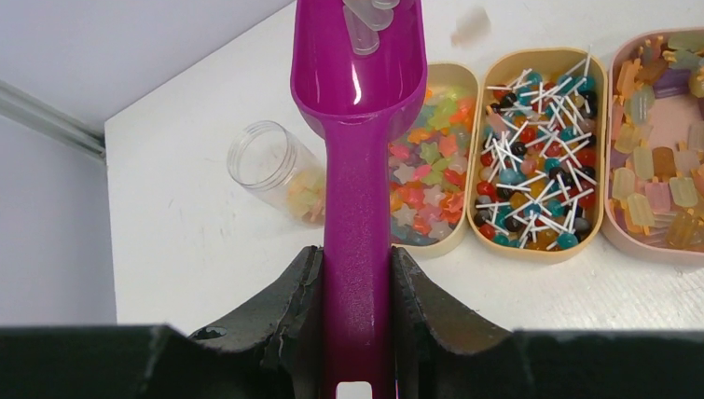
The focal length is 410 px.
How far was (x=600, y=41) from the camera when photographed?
38.7 cm

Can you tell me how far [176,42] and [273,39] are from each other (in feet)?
0.46

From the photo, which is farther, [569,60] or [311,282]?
[569,60]

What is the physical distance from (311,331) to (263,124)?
0.932 ft

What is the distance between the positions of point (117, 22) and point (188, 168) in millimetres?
208

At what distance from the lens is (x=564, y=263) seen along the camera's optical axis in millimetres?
333

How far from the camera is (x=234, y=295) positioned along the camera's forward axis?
0.45 m

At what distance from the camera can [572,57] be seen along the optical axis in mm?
352

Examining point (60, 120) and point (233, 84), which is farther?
point (60, 120)

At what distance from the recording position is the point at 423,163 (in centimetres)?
38.5

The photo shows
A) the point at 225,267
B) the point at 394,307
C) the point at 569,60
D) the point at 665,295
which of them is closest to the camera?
the point at 394,307

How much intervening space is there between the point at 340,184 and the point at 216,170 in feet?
1.40

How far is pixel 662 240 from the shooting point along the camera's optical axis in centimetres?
28.9

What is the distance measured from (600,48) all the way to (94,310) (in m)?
0.66

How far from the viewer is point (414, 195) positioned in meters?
0.37

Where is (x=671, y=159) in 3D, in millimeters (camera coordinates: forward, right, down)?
(317, 260, -32)

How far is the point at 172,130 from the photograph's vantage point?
593 mm

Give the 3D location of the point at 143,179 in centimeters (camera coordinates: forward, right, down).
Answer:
(58.0, -29.6, -2.8)

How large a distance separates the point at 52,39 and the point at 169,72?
143mm

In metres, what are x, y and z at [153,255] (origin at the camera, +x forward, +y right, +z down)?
(0.521, -0.254, 0.072)

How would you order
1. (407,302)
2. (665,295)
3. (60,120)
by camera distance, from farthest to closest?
1. (60,120)
2. (665,295)
3. (407,302)

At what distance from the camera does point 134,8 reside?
1.729 feet

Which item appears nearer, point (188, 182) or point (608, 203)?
point (608, 203)
